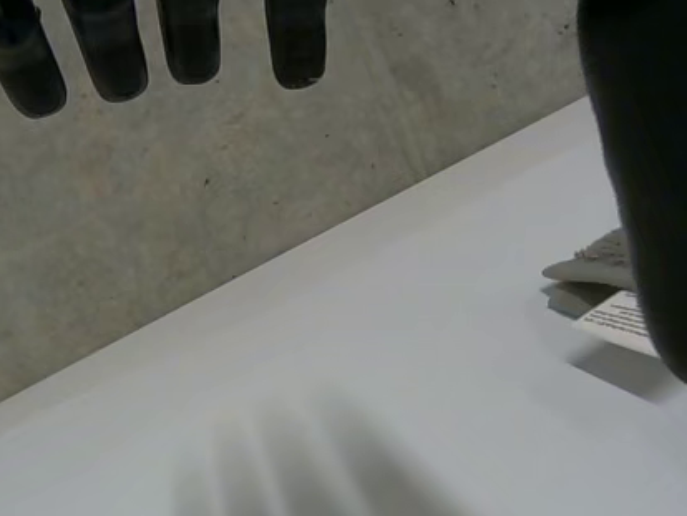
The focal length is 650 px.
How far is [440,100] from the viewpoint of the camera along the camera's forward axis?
69.8cm

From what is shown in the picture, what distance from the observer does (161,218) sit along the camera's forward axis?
63.8 centimetres

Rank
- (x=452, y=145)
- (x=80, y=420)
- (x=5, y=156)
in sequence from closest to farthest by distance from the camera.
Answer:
(x=80, y=420) → (x=5, y=156) → (x=452, y=145)

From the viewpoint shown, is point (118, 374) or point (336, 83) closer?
point (118, 374)

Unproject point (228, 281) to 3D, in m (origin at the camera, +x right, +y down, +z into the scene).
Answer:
(-0.119, 0.024, 0.665)

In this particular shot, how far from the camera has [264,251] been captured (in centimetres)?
67.0

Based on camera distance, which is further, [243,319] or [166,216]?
[166,216]

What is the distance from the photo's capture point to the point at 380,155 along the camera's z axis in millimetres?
689

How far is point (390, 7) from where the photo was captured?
0.667 meters

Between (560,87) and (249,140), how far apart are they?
348 mm

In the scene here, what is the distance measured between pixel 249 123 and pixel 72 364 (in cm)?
29.7

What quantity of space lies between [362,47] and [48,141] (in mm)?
319

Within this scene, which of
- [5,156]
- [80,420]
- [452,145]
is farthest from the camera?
[452,145]

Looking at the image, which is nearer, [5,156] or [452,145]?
[5,156]

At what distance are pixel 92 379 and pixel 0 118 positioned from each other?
254mm

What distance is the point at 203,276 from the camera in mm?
657

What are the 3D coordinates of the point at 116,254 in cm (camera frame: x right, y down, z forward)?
(-22.3, -0.3, 63.2)

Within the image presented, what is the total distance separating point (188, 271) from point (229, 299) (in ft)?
0.238

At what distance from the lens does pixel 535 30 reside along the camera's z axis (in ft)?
2.342

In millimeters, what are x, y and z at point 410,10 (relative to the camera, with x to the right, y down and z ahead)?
(67, -251, 673)

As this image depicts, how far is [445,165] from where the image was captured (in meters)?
0.710

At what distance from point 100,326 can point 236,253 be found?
15.4cm

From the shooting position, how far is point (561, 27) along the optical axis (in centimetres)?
72.3
